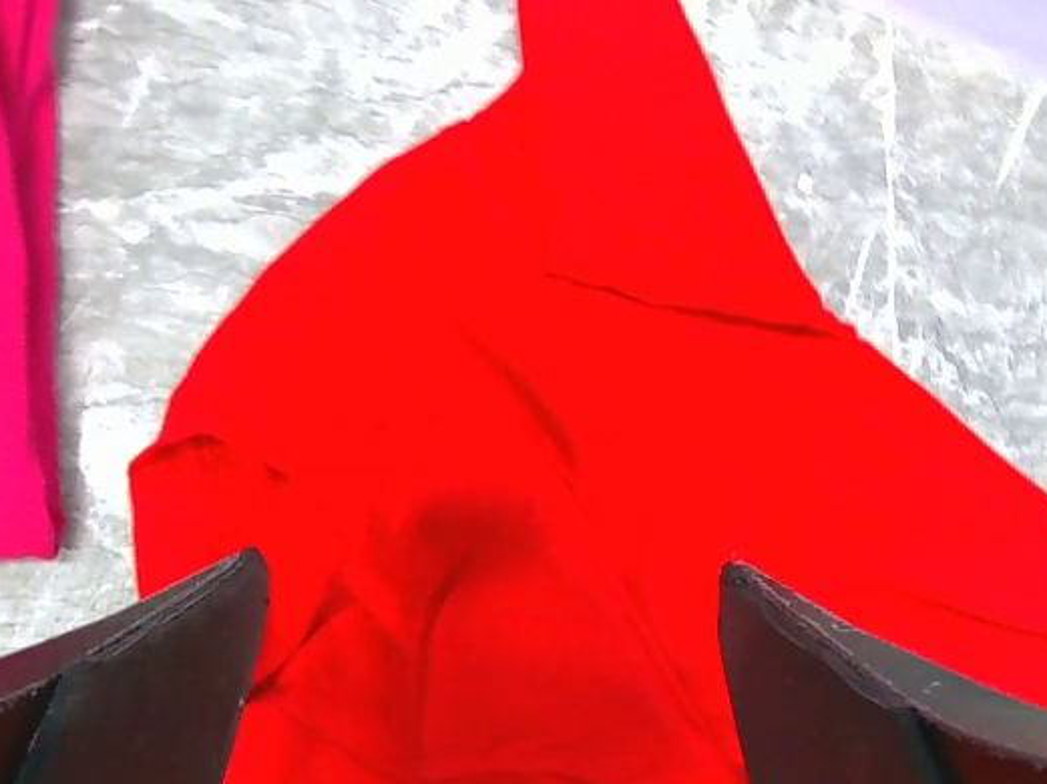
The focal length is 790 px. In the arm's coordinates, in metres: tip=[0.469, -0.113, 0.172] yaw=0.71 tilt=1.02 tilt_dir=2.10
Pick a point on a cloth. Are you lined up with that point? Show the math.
Cloth: pixel (545, 382)
Going straight down, the gripper lands at: (395, 574)
Error right in the image: about 0.055 m
Error up in the image: about 0.075 m
Image right, in the arm's axes = (cos(yaw), sin(yaw)) = (cos(0.71), sin(0.71)) = (0.758, 0.652)
Image up, in the arm's axes = (-sin(yaw), cos(yaw)) = (-0.652, 0.758)
Move = error right * image right + error up * image up = 0.055 * (0.758, 0.652) + 0.075 * (-0.652, 0.758) = (-0.007, 0.093) m
Target = tip + move = (0.469, -0.113) + (-0.007, 0.093) = (0.462, -0.020) m
Distance to move = sqrt((-0.007)^2 + 0.093^2) = 0.093 m
Lined up (within 0.02 m)? 0.093 >= 0.02, so no
